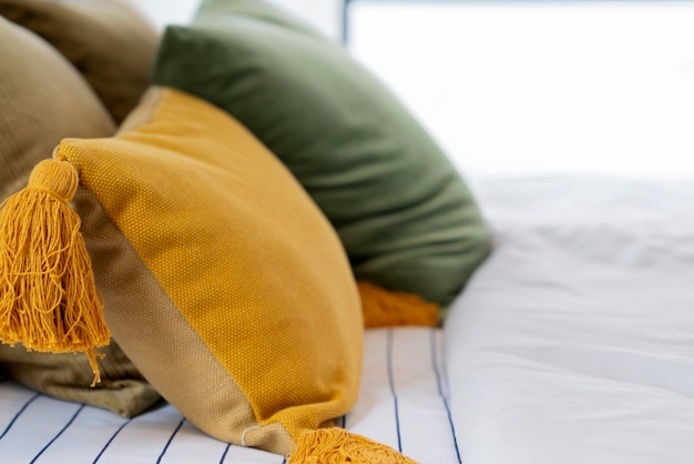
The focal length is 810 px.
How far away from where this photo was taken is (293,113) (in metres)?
1.10

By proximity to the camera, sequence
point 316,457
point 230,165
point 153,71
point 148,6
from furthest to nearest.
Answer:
point 148,6 > point 153,71 > point 230,165 > point 316,457

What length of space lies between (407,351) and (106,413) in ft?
1.23

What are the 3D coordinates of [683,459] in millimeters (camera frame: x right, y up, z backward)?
(248, -167, -598)

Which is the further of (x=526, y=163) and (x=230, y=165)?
(x=526, y=163)

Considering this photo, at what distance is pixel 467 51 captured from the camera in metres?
3.31

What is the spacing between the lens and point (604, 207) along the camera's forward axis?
1462 millimetres

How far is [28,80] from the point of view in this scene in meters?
0.85

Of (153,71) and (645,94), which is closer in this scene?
(153,71)

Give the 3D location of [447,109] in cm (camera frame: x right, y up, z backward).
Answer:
(42, 51, -339)

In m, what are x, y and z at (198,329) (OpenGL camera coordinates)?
(-0.13, -0.08, -0.69)

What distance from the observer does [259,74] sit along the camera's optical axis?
1094 mm

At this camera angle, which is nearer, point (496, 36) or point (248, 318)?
point (248, 318)

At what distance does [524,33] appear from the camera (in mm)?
3279

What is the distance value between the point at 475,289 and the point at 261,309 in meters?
0.46

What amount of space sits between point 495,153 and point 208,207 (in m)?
2.81

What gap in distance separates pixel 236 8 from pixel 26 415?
779 mm

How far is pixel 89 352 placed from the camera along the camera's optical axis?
65 centimetres

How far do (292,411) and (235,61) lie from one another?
55cm

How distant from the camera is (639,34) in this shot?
325 centimetres

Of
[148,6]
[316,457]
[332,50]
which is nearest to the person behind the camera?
[316,457]

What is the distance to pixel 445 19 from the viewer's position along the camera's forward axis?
327 cm

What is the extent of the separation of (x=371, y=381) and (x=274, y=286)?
0.71 feet
